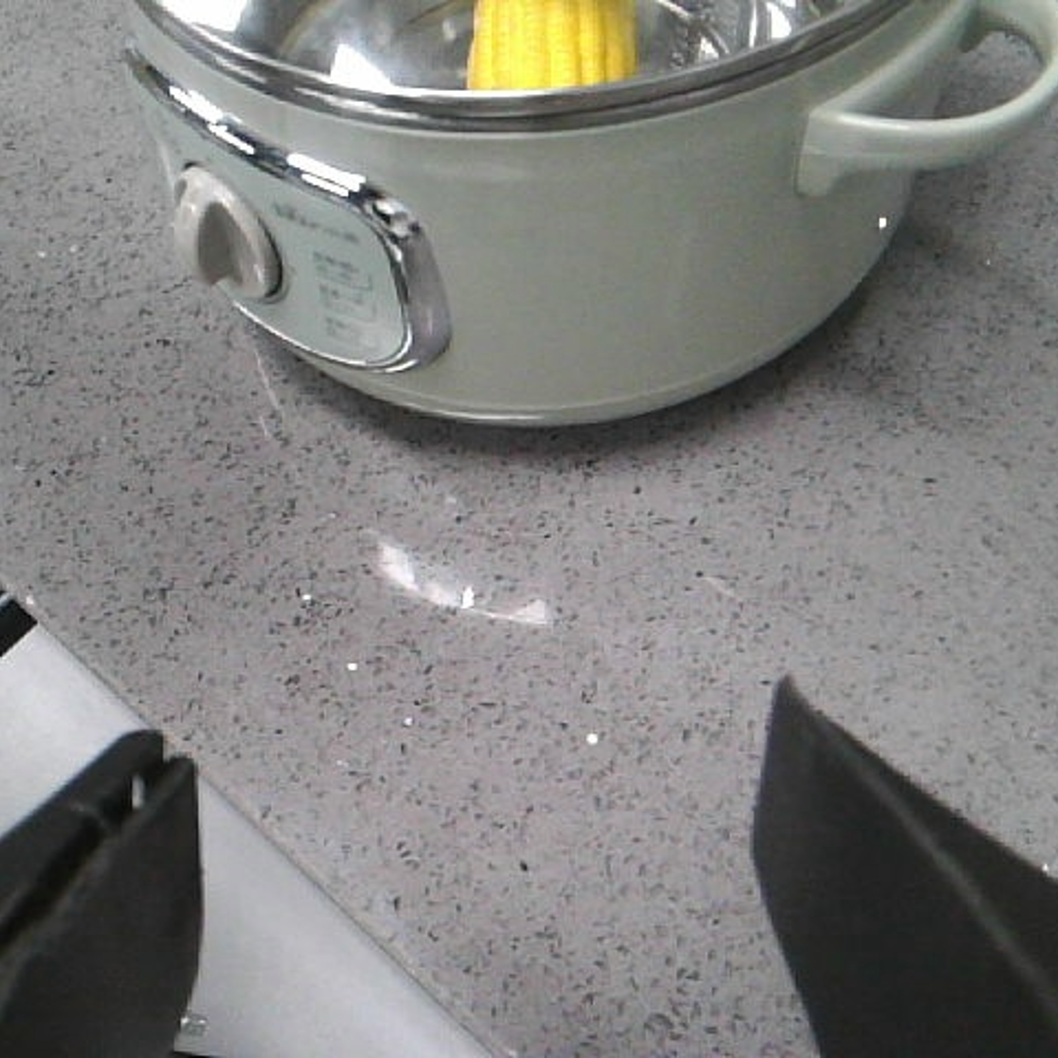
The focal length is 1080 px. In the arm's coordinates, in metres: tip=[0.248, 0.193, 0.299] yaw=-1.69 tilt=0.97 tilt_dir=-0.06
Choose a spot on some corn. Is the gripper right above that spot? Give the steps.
Corn: at (532, 42)
Where the gripper would land: below the image
Gap right in the image ≈ 0.016 m
Gap up in the image ≈ 0.256 m
Image right, in the arm's axes = (cos(yaw), sin(yaw)) = (cos(-1.69), sin(-1.69)) = (-0.119, -0.993)
Image up, in the arm's axes = (-sin(yaw), cos(yaw)) = (0.993, -0.119)
Move = gap right × image right + gap up × image up = 0.016 × (-0.119, -0.993) + 0.256 × (0.993, -0.119) = (0.252, -0.046) m
Goal = tip + move = (0.248, 0.193) + (0.252, -0.046) = (0.500, 0.147) m
Distance to move = √(0.252² + (-0.046)²) = 0.256 m
Lined up (within 0.02 m)? 0.256 ≥ 0.02, so no
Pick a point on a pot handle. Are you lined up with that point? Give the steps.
Pot handle: at (845, 137)
Where the gripper would land: below the image
Gap right in the image ≈ 0.084 m
Gap up in the image ≈ 0.172 m
Image right, in the arm's axes = (cos(yaw), sin(yaw)) = (cos(-1.69), sin(-1.69)) = (-0.119, -0.993)
Image up, in the arm's axes = (-sin(yaw), cos(yaw)) = (0.993, -0.119)
Move = gap right × image right + gap up × image up = 0.084 × (-0.119, -0.993) + 0.172 × (0.993, -0.119) = (0.161, -0.104) m
Goal = tip + move = (0.248, 0.193) + (0.161, -0.104) = (0.409, 0.089) m
Distance to move = √(0.161² + (-0.104)²) = 0.192 m
Lined up (within 0.02 m)? 0.192 ≥ 0.02, so no
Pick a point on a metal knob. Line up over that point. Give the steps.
Metal knob: at (219, 232)
Where the gripper would land: below the image
Gap right in the image ≈ -0.073 m
Gap up in the image ≈ 0.188 m
Image right, in the arm's axes = (cos(yaw), sin(yaw)) = (cos(-1.69), sin(-1.69)) = (-0.119, -0.993)
Image up, in the arm's axes = (-sin(yaw), cos(yaw)) = (0.993, -0.119)
Move = gap right × image right + gap up × image up = -0.073 × (-0.119, -0.993) + 0.188 × (0.993, -0.119) = (0.195, 0.050) m
Goal = tip + move = (0.248, 0.193) + (0.195, 0.050) = (0.443, 0.243) m
Distance to move = √(0.195² + 0.050²) = 0.201 m
Lined up already (within 0.02 m)? 0.201 ≥ 0.02, so no
